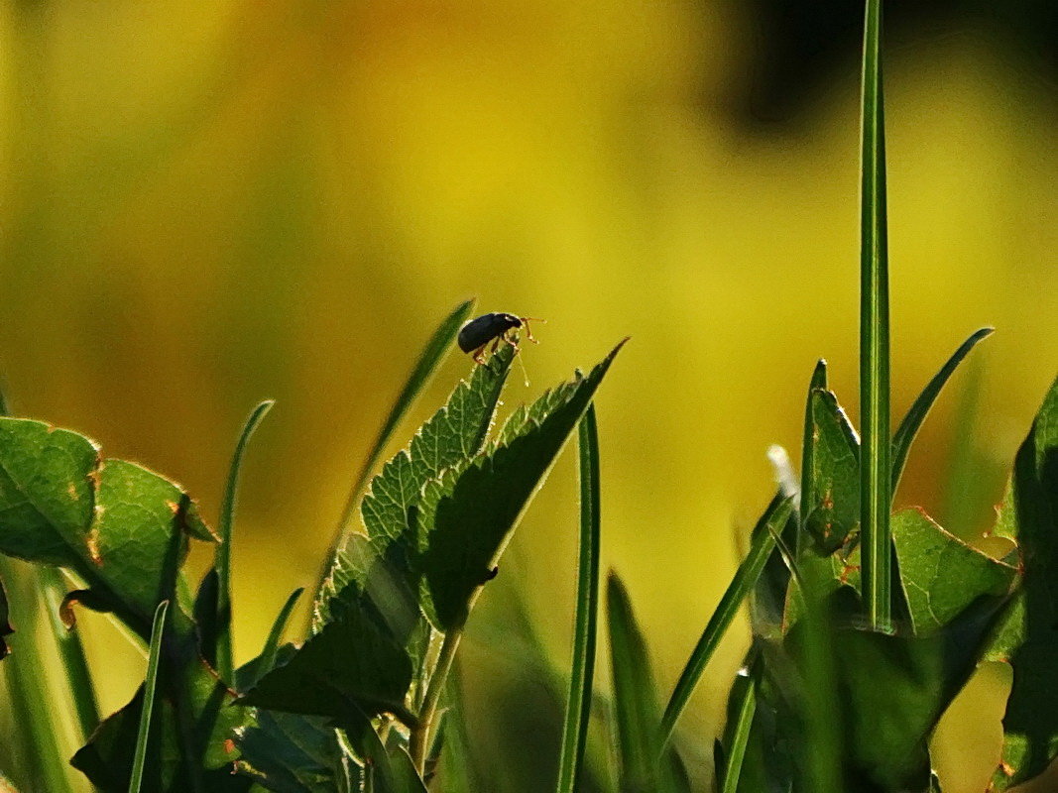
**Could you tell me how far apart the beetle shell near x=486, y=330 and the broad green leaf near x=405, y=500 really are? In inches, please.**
About 0.8 in.

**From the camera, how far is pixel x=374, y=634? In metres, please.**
About 0.149 m.

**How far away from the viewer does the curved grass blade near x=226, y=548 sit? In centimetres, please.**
About 17.9 cm.

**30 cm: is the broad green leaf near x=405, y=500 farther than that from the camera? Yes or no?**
No.

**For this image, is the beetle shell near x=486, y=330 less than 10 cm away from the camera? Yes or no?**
No.

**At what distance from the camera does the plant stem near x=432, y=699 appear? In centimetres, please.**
About 15.3 cm.

